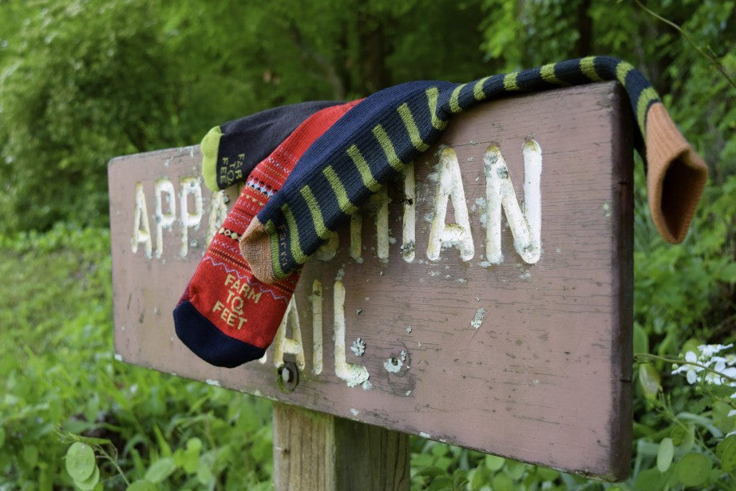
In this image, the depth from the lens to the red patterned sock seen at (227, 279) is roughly 32.8 inches.
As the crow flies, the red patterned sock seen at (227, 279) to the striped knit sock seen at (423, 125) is 8.2 inches.
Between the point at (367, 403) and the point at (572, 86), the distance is 11.8 inches.
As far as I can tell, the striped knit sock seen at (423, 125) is 29.6 inches from the camera.
